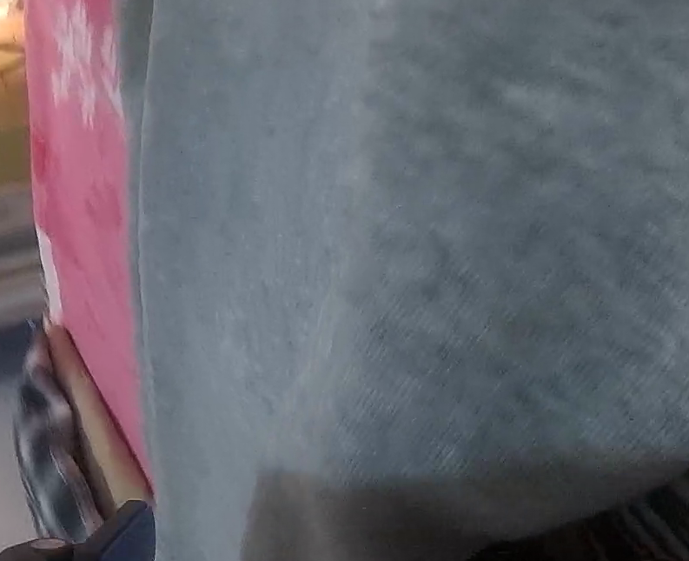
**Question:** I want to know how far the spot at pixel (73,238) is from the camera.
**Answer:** 41.9 cm.

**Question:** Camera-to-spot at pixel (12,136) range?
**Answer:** 164.1 cm.

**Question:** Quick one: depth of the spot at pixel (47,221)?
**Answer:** 49.9 cm.

